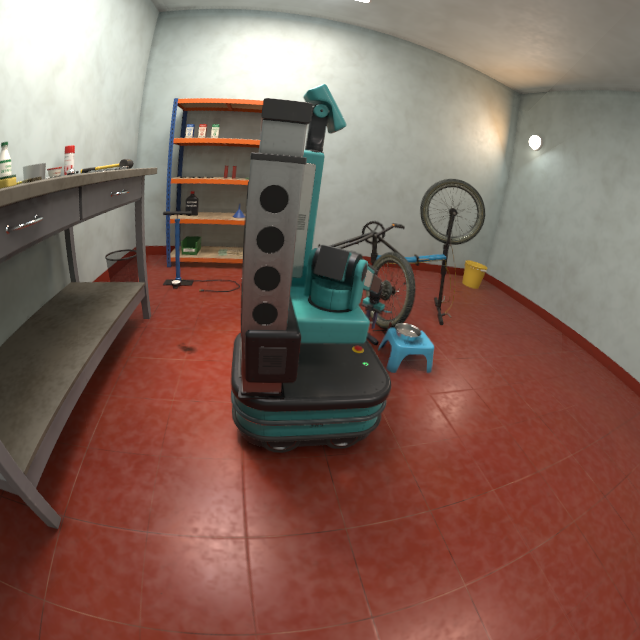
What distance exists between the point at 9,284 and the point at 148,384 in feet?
2.915

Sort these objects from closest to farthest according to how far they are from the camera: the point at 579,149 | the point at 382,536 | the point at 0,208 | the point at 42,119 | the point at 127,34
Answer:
the point at 0,208 → the point at 382,536 → the point at 42,119 → the point at 127,34 → the point at 579,149

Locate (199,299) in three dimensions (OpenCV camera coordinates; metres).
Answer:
(-0.841, -0.143, 2.040)

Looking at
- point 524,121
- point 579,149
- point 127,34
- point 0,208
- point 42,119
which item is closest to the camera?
point 0,208

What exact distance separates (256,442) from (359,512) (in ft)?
1.384

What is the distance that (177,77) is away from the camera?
6.663 feet

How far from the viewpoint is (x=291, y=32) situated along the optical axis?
2013 millimetres

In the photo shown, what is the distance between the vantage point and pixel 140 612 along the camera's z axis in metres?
0.428

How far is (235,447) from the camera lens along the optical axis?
101.9 centimetres

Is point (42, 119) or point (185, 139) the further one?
point (185, 139)

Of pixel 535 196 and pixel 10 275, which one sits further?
pixel 535 196

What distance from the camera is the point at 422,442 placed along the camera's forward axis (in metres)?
1.149

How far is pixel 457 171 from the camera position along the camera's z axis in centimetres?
298.5

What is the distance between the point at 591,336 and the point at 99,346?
3.624m

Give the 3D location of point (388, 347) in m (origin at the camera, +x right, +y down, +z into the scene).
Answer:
(0.409, 0.164, 1.805)

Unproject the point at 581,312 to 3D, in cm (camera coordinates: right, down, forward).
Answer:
(253.2, -7.3, 223.4)

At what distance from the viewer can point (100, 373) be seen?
120.0 centimetres

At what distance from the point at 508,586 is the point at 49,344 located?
1889mm

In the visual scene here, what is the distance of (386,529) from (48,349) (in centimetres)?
141.7

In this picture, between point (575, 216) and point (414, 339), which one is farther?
point (575, 216)

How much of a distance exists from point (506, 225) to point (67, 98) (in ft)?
14.411

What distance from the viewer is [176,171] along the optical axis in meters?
2.484

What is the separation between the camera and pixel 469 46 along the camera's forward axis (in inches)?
75.48
